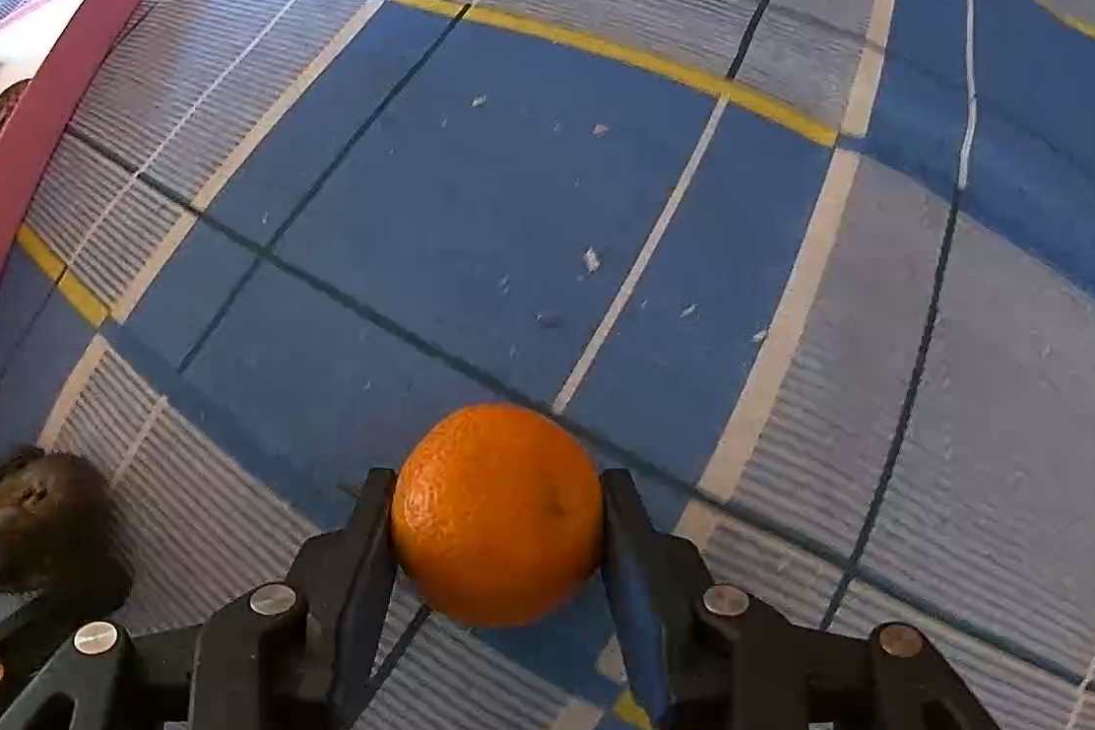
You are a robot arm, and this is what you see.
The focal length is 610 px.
Query: What's the grasp width for the orange fruit at (496,507)? Reply in plain English.
Result: The orange fruit at (496,507) is approximately 37 millimeters in width.
Query: How far are the cloth at (742,152) and the orange fruit at (496,507) from each other? Reply in plain English.
Result: Going straight from the cloth at (742,152) to the orange fruit at (496,507) covers 119 millimeters.
Query: Find the depth of the orange fruit at (496,507). Reply in plain English.
Result: Seen from the camera, the orange fruit at (496,507) lies at a depth of 96 millimeters.
